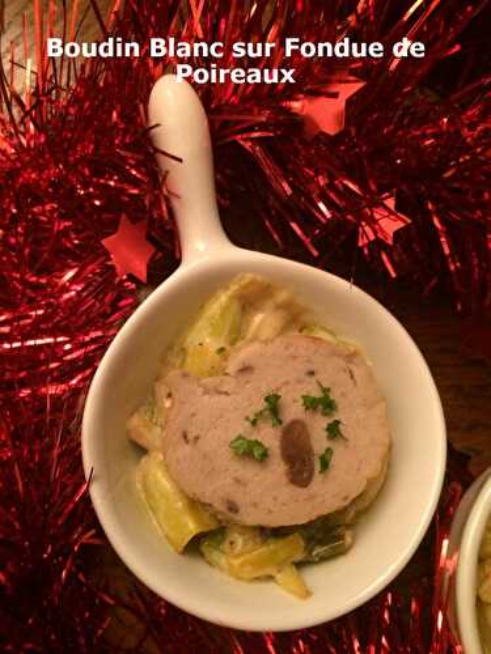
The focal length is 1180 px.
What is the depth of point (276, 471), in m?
0.265
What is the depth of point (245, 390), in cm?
26.9
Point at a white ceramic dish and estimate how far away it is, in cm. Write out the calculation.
Pixel: (142, 370)
Edge pixels: (157, 84), (322, 621)
Size in the image = √((322 - 157)² + (621 - 84)²) = 562 px
Physical size ≈ 12.8 cm
Depth = focal length · physical size / size in the image = 1180 · 12.8 / 562 = 26.9 cm
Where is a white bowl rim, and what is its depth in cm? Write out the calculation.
Pixel: (189, 601)
Edge pixels: (126, 321), (377, 593)
Size in the image = √((377 - 126)² + (593 - 321)²) = 370 px
Physical size ≈ 8.1 cm
Depth = focal length · physical size / size in the image = 1180 · 8.1 / 370 = 25.8 cm
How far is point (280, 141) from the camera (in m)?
0.282
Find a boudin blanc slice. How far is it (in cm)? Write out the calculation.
Pixel: (287, 437)
Edge pixels: (164, 450), (384, 413)
Size in the image = √((384 - 164)² + (450 - 413)²) = 223 px
Physical size ≈ 5.0 cm
Depth = focal length · physical size / size in the image = 1180 · 5.0 / 223 = 26.5 cm
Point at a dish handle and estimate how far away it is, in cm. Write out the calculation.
Pixel: (189, 172)
Edge pixels: (168, 75), (204, 255)
Size in the image = √((204 - 168)² + (255 - 75)²) = 184 px
Physical size ≈ 4.2 cm
Depth = focal length · physical size / size in the image = 1180 · 4.2 / 184 = 26.9 cm
